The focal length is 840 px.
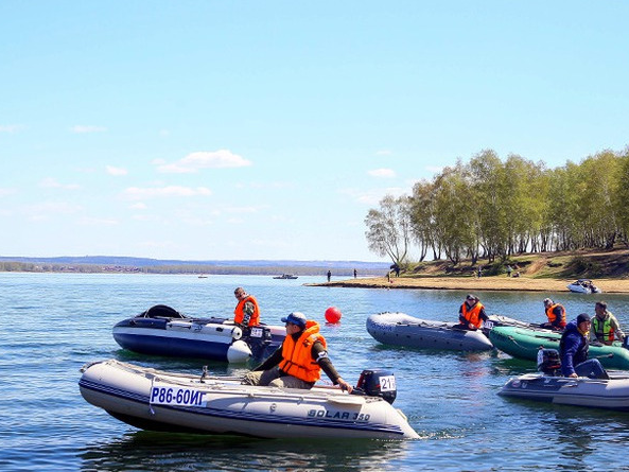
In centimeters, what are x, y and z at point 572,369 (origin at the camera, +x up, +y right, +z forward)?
(-282, 544, 1756)

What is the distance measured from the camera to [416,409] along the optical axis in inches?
683

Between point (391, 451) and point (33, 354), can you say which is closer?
point (391, 451)

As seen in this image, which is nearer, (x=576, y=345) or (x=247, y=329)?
(x=576, y=345)

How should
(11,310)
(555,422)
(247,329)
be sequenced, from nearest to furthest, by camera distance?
(555,422) → (247,329) → (11,310)

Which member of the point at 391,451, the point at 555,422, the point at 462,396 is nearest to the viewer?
the point at 391,451

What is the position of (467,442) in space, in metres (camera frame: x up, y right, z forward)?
(-3.57, 2.64, 14.42)

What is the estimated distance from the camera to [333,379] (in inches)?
545

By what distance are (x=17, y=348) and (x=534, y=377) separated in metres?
18.0

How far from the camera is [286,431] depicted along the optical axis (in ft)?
45.4

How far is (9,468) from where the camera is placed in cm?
1241

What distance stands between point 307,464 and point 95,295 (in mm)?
65826

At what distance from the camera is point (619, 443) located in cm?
1434

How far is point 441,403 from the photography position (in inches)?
715

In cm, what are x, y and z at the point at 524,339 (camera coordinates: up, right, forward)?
(-317, 641, 2541)

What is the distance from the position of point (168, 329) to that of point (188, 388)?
11807 millimetres

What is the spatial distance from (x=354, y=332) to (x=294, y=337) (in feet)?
73.2

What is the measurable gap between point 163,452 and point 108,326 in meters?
26.0

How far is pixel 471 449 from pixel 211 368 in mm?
11293

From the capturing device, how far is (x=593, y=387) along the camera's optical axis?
17.1 metres

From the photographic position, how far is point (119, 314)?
47236mm

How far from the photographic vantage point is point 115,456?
43.4 feet

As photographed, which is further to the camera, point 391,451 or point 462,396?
point 462,396
